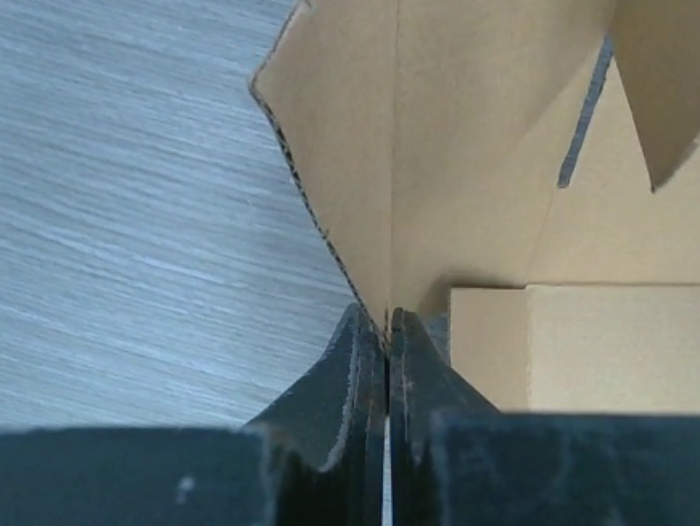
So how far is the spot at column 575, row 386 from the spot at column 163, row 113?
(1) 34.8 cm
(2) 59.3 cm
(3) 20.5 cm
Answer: 3
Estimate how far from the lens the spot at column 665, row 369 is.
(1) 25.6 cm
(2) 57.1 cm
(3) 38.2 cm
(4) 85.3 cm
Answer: 1
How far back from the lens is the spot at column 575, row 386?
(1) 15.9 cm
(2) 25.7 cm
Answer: 2
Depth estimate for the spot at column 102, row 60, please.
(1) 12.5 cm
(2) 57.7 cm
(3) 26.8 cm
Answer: 3
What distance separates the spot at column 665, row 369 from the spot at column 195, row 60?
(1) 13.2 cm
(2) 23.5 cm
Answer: 2
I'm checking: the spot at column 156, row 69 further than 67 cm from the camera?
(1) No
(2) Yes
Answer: 1
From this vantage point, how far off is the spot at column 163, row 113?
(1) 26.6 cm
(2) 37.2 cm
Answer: 1
